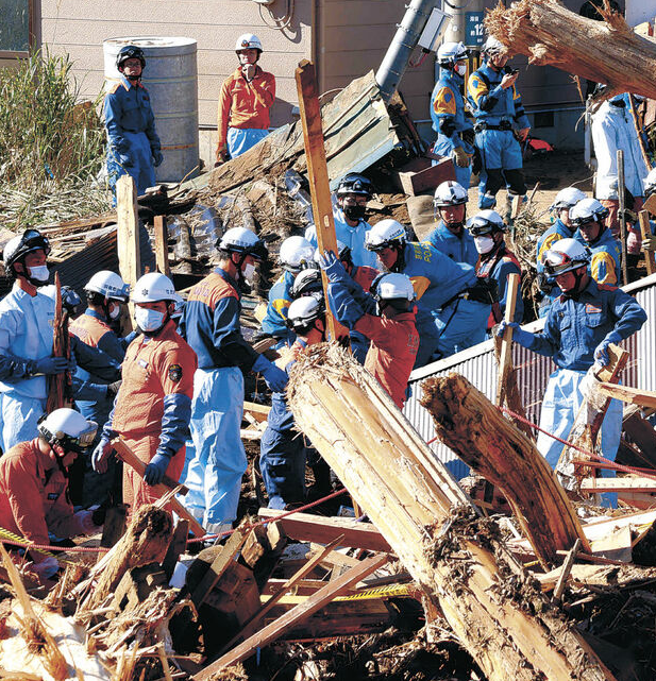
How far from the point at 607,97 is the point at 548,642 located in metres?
5.07

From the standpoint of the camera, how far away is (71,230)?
69.0ft

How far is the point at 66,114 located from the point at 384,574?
15.1m

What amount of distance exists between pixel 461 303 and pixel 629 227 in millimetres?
3905

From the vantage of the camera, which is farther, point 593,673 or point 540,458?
point 540,458

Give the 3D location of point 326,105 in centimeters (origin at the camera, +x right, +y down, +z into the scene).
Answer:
(-1, -256, 2423)

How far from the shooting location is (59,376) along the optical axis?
14.3 meters

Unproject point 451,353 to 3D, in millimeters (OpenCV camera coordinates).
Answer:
(968, 100, 17472)

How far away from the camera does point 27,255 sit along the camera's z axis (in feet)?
46.9

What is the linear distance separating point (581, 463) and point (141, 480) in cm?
267

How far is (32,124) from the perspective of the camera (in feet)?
78.3

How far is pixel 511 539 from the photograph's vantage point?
10.00m

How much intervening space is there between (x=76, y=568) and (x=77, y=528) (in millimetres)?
3326

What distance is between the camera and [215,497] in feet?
47.0

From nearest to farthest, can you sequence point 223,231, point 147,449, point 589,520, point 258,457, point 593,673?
point 593,673
point 589,520
point 147,449
point 258,457
point 223,231

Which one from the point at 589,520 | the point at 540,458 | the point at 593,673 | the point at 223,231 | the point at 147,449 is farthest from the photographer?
the point at 223,231

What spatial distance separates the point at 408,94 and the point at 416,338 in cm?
1493

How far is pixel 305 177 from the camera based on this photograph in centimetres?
2228

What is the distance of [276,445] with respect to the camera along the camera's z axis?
48.0 feet

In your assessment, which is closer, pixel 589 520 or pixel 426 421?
pixel 589 520

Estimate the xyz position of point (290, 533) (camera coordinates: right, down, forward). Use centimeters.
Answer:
(-17, 91, 1044)

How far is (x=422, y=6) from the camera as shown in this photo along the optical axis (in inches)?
973

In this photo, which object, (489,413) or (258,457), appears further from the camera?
(258,457)
